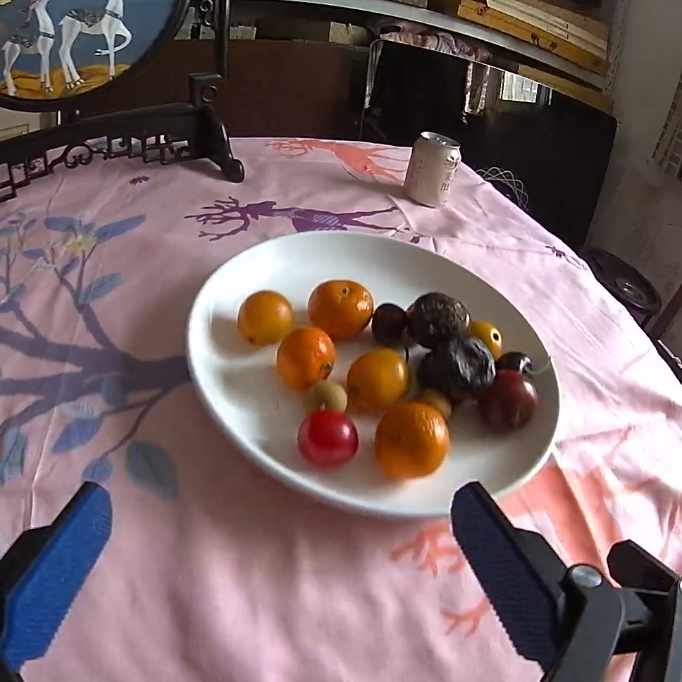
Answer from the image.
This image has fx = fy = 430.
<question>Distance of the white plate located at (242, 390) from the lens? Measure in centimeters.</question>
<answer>Approximately 25.9 cm</answer>
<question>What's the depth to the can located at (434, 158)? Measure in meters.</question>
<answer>Approximately 0.474 m</answer>
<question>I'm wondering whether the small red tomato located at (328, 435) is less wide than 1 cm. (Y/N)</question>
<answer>N</answer>
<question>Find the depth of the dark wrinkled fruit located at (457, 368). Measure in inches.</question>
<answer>Approximately 9.5 in</answer>
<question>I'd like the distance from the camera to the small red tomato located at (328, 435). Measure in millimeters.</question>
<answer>Approximately 217 mm</answer>
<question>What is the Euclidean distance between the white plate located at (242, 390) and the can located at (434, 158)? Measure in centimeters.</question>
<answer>Approximately 40.7 cm</answer>
